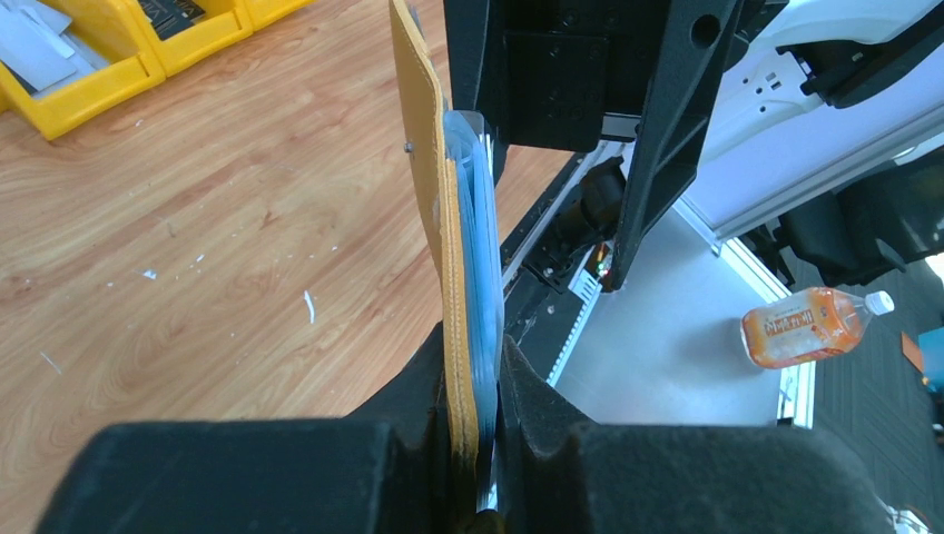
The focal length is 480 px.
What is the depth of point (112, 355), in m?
0.377
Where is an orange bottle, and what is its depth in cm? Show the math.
Location: (807, 328)
Edge pixels: (809, 289), (828, 356)
Size in pixels = √((828 − 809)² + (356 − 289)²) = 70 px
Real size ≈ 10.1 cm
Depth = focal length × real size / size in pixels = 480 × 10.1 / 70 = 69.3 cm
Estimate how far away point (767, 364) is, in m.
0.782
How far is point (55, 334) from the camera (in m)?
0.364
